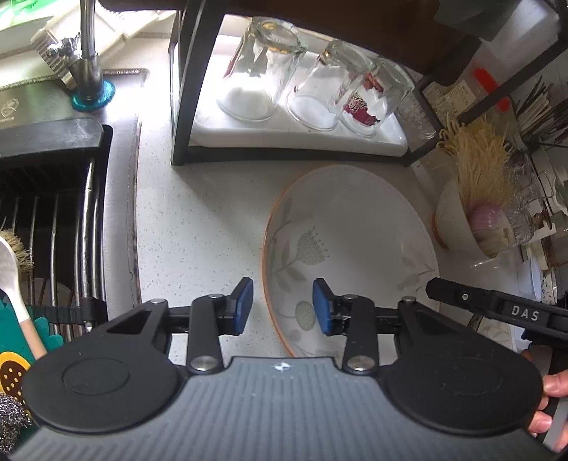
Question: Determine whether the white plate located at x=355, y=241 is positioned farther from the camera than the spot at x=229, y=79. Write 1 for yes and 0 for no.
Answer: 1

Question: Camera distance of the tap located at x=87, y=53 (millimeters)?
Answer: ~134 mm

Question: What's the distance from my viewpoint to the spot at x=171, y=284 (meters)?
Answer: ~0.164 m

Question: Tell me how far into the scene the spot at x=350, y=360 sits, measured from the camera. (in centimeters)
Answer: ~6.1 cm

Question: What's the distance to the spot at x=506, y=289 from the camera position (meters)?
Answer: ~0.389 m

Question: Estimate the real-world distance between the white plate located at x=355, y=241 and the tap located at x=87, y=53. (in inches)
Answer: ~11.4 in

